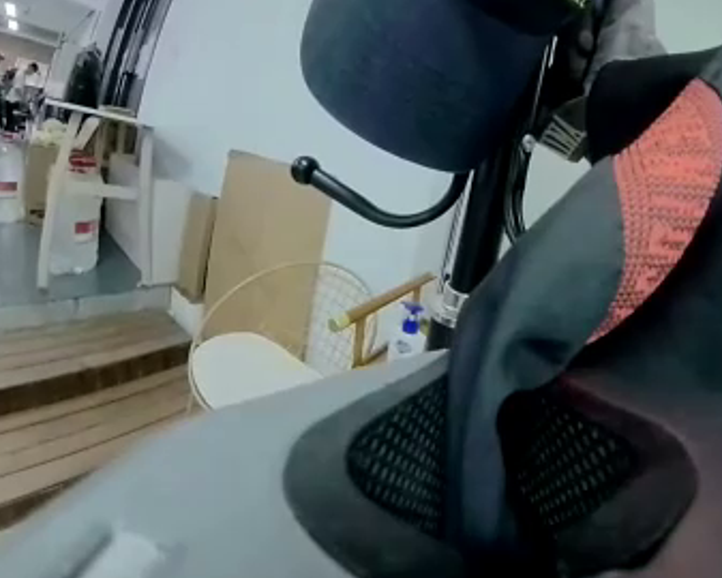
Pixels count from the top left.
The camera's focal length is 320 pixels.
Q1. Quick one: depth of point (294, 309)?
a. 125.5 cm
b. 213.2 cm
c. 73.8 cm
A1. a

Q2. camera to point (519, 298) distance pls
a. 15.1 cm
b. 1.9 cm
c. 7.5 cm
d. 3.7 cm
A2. c

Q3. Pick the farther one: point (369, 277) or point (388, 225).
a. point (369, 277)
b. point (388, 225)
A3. a

